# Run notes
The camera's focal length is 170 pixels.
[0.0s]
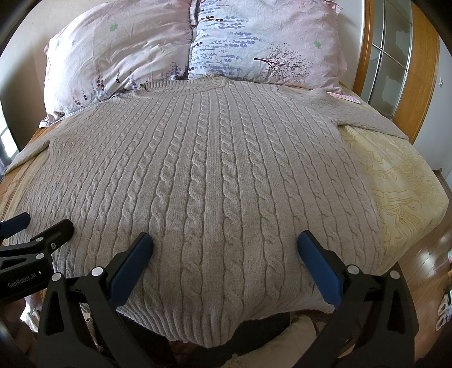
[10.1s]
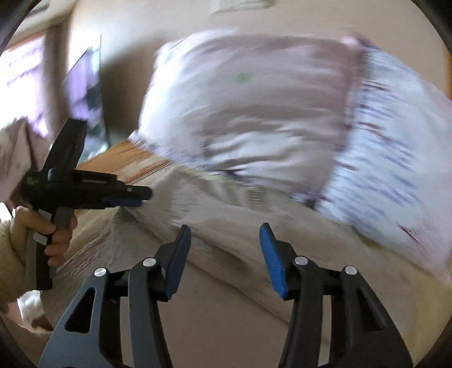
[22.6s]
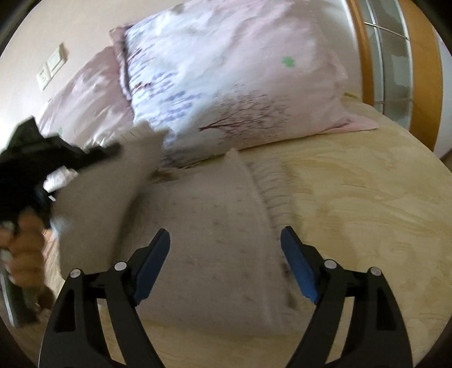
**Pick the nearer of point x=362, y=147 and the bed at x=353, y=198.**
bed at x=353, y=198

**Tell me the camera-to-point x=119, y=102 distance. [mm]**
289

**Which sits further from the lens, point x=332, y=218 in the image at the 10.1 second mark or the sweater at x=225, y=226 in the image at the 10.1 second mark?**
point x=332, y=218 in the image at the 10.1 second mark

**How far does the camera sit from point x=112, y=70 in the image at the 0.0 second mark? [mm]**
297

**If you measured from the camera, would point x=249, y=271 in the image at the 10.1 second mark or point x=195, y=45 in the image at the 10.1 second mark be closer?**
point x=249, y=271 in the image at the 10.1 second mark

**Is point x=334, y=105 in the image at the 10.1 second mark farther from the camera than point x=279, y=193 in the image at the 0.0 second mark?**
Yep.

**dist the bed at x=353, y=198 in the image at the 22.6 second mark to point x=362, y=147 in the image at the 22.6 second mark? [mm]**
117

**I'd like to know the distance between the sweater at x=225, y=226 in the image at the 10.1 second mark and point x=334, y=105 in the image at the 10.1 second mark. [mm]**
259

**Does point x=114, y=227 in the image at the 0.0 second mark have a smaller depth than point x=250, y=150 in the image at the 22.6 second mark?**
Yep.

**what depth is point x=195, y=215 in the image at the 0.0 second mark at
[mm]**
113

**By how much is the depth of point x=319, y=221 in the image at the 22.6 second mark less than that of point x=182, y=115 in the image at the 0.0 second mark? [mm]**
57

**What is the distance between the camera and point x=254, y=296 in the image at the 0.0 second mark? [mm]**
81

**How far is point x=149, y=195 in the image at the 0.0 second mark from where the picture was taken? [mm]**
123

